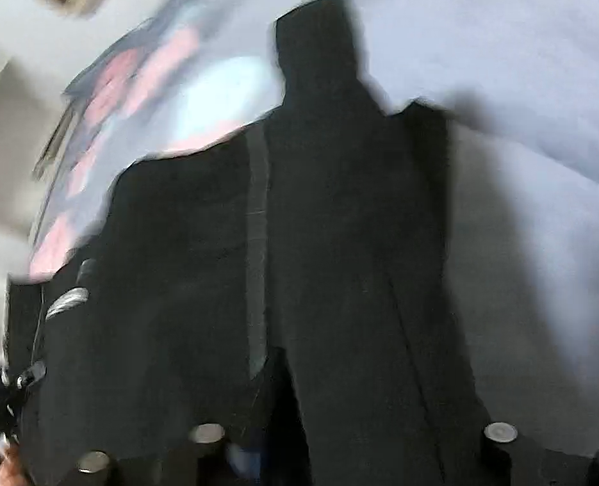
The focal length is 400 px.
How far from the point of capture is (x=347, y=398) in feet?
0.286

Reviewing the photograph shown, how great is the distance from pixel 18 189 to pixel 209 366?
4.608 ft

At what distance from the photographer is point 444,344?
3.49 inches

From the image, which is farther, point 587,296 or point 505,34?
point 505,34

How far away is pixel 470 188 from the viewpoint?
16.5cm

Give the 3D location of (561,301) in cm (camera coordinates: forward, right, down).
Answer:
(11.8, 9.3, 2.1)

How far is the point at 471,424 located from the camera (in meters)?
0.075

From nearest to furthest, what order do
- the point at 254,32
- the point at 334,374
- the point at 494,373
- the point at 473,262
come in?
the point at 334,374, the point at 494,373, the point at 473,262, the point at 254,32

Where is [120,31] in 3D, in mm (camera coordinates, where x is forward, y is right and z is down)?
(976, -553, -630)

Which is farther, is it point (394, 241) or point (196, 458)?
point (394, 241)

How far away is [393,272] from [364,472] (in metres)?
0.050

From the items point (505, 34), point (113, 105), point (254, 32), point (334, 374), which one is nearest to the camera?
point (334, 374)

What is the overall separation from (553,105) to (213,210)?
0.164m

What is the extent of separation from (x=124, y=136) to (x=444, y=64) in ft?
1.956

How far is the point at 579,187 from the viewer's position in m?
0.128

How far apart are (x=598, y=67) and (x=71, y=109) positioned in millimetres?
1431

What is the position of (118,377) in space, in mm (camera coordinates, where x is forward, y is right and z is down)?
(154, -81, 57)

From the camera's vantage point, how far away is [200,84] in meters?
0.476

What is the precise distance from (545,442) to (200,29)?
708 mm

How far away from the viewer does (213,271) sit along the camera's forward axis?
158mm

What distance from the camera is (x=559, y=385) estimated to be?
0.108 metres

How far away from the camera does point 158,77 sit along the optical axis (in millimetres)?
628

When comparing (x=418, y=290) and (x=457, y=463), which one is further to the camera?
(x=418, y=290)
